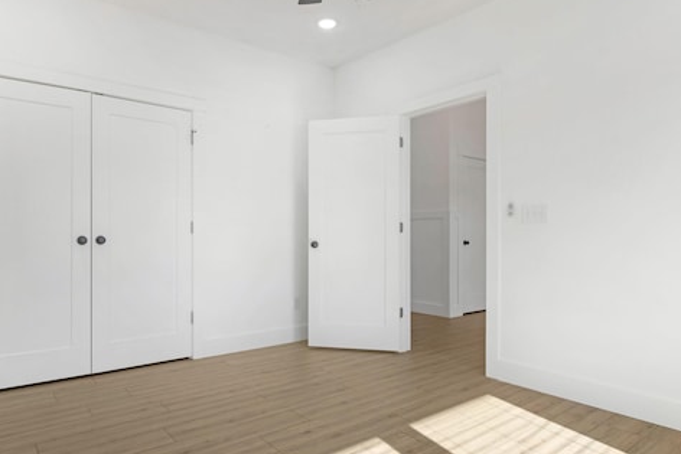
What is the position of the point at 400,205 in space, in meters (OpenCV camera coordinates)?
(0.50, -0.18, 3.91)

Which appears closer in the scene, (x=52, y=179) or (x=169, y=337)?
(x=52, y=179)

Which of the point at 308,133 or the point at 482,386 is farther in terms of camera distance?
the point at 308,133

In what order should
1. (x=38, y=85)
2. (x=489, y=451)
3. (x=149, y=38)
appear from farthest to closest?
(x=149, y=38) → (x=38, y=85) → (x=489, y=451)

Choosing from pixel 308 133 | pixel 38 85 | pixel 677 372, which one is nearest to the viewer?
pixel 677 372

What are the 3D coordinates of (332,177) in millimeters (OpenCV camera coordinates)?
(-81, -437, 4046)

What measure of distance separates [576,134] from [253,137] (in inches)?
98.2

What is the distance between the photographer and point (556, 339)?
2.91 m

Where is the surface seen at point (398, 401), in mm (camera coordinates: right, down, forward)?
(344, 1047, 2678)

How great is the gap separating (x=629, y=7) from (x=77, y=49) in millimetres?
3463

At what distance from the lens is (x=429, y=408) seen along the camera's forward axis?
2582 millimetres

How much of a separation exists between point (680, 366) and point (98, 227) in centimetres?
361

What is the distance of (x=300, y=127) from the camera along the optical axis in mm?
4341

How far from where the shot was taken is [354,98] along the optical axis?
4426 mm

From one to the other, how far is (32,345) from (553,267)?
11.2 ft

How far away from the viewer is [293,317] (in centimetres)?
424

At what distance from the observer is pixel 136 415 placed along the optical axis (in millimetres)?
2362

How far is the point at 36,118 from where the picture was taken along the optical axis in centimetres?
285

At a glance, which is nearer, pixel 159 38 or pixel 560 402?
pixel 560 402

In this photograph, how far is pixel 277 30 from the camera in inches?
146

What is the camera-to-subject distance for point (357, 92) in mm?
4399

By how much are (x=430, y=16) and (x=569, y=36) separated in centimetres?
107

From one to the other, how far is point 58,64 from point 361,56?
2568mm
